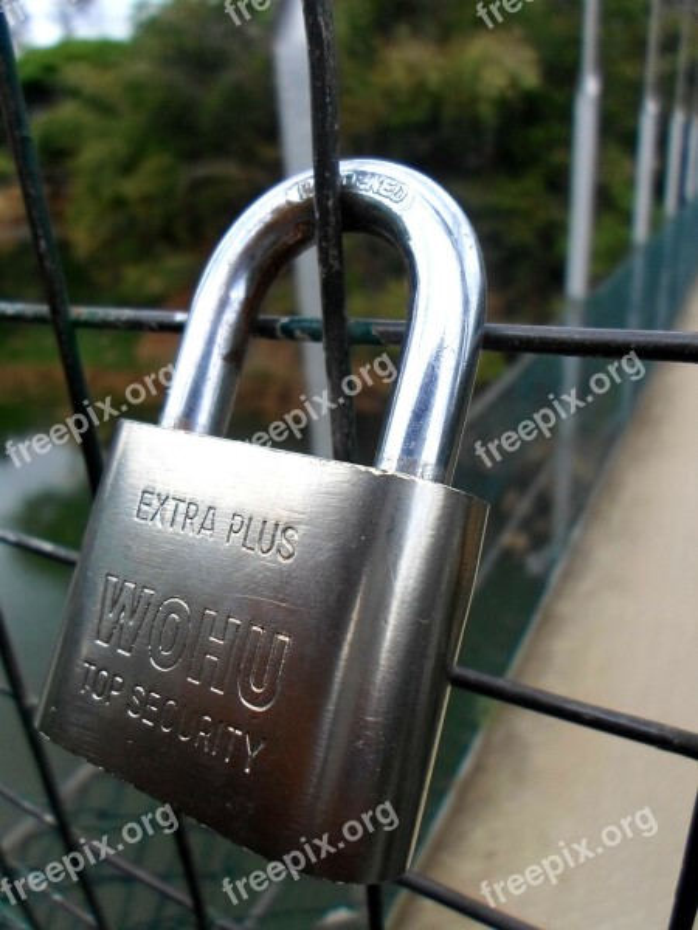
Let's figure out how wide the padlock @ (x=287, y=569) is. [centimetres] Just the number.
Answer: 4.5
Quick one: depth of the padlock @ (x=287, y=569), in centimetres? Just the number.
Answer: 12.7
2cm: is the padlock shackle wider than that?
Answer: yes
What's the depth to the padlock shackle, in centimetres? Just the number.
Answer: 13.1
